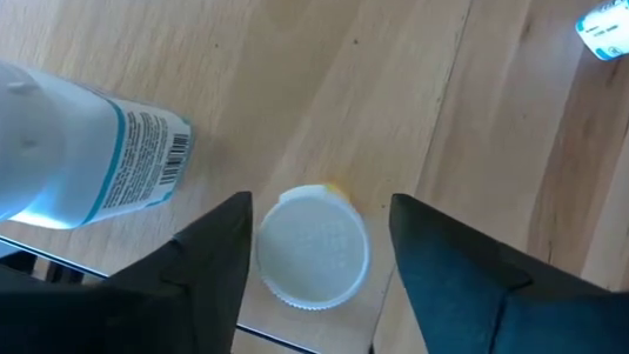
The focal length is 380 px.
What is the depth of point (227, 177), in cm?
15.1
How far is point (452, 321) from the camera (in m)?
0.07
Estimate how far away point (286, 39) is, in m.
0.15
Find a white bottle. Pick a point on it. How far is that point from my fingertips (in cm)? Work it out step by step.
Where the fingertips would meet: at (329, 212), depth ≈ 11.0 cm
White bottle: at (49, 154), depth ≈ 8.5 cm
Ahead = object depth - fingertip depth = 8.5 - 11.0 = -2.5 cm
Right of the fingertips ≈ -6.5 cm
Down from the fingertips ≈ -1.7 cm
Distance = √(ahead² + right² + down²) = √((-2.5)² + (-6.5)² + (-1.7)²) = 7.2 cm
